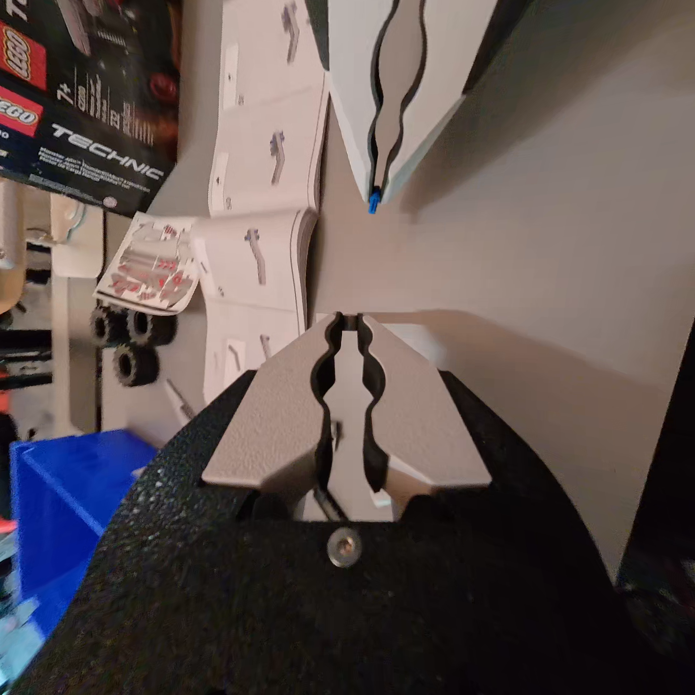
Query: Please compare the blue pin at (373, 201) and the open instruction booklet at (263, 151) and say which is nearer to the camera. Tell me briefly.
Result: The blue pin is closest.
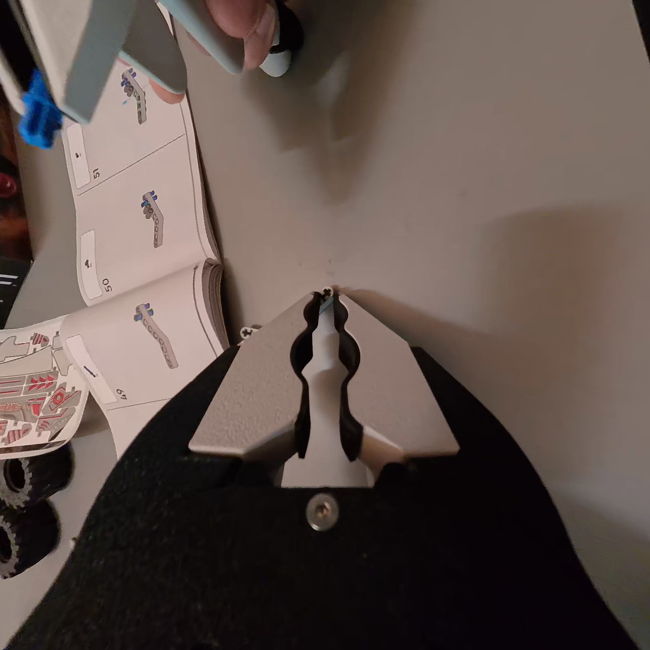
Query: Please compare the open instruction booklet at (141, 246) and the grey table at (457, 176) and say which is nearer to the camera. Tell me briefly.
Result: The grey table is closest.
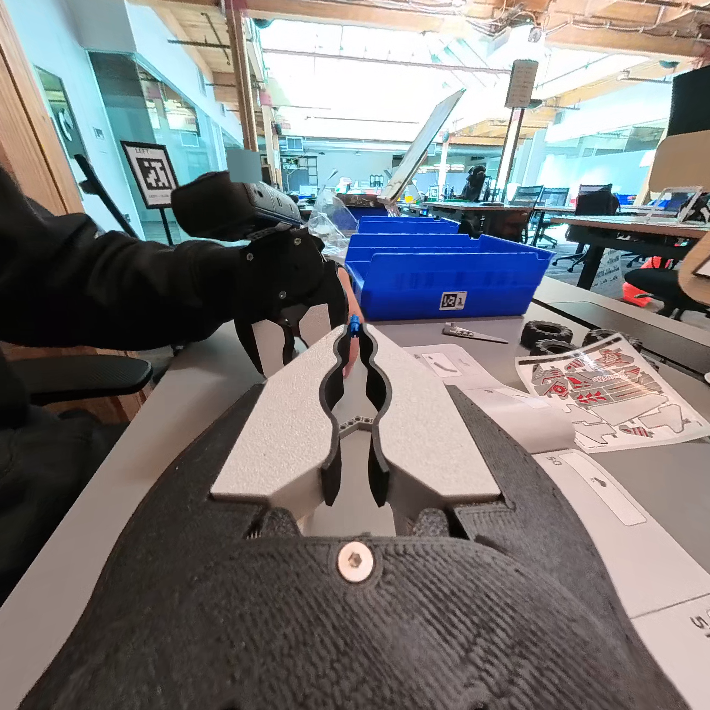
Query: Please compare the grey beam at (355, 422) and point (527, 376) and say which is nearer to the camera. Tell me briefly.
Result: The grey beam at (355, 422) is closest.
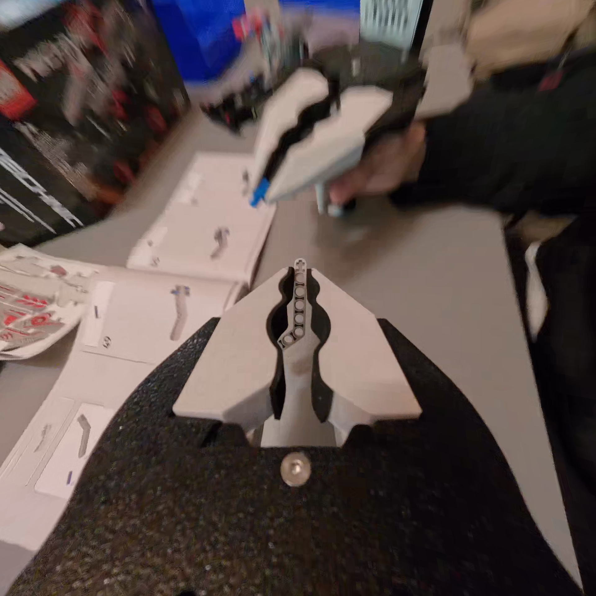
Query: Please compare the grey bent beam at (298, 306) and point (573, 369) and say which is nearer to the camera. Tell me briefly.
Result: The grey bent beam at (298, 306) is closest.
